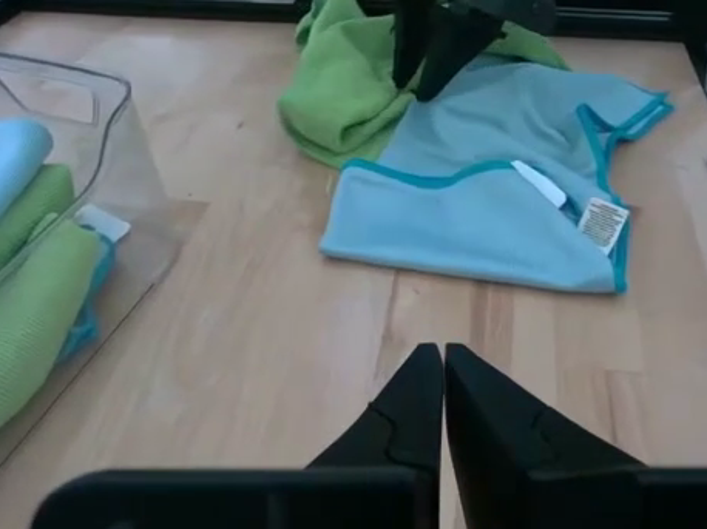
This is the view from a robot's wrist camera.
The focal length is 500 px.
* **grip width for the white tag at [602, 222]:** 24 mm
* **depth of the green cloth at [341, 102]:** 378 mm
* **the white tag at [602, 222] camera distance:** 304 mm
